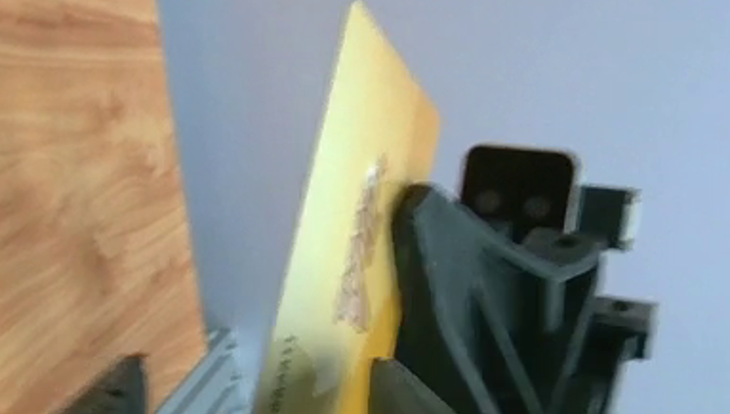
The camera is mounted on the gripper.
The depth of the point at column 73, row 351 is 0.439 m.
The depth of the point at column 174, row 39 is 0.657 m.
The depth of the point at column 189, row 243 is 0.690 m.
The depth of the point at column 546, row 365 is 0.227 m.
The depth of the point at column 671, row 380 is 0.666 m.
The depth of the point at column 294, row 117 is 0.660 m.
